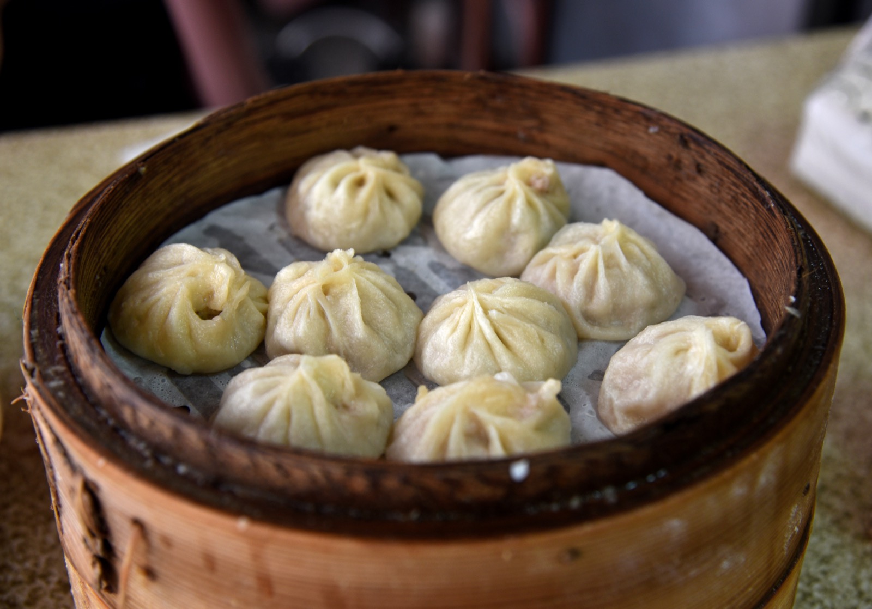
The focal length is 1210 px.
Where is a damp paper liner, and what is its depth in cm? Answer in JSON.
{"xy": [447, 274], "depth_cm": 39.1}
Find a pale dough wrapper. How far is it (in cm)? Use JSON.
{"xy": [482, 420], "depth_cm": 30.2}
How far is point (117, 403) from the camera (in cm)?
28.1
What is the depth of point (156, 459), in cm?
27.4
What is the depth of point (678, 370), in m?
0.321
